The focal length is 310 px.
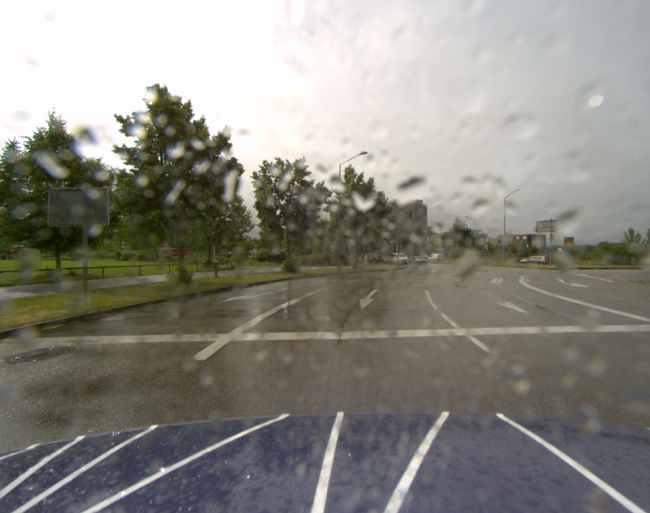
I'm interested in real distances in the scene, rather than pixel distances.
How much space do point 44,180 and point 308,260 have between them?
97.4 feet

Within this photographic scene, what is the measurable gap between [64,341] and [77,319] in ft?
6.40

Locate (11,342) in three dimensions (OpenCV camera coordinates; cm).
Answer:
(-607, 167, 641)

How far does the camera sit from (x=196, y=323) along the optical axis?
763cm

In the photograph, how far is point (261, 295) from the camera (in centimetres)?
1303

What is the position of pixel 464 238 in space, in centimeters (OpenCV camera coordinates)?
(3250, -422, 7033)

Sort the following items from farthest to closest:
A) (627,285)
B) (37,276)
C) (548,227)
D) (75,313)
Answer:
(548,227) > (37,276) > (627,285) > (75,313)

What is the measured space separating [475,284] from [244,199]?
22.3 m

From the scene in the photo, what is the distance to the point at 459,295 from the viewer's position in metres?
12.0

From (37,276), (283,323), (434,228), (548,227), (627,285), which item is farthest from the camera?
(434,228)

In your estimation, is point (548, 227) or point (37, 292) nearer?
point (37, 292)

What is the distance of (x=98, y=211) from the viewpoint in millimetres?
9228

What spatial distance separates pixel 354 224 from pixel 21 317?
86.3 feet

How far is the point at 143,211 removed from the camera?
14.5 meters

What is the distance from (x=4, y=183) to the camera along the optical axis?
52.2 ft

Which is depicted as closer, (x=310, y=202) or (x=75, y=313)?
(x=75, y=313)

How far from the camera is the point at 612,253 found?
49.5 metres

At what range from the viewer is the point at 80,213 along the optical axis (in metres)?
9.28

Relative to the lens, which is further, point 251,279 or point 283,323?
point 251,279

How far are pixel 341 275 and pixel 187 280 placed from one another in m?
12.1

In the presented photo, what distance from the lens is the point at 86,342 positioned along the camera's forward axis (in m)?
6.27

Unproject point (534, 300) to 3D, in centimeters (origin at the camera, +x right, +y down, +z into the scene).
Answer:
(740, 155, 1053)

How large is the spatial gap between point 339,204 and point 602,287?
1975cm
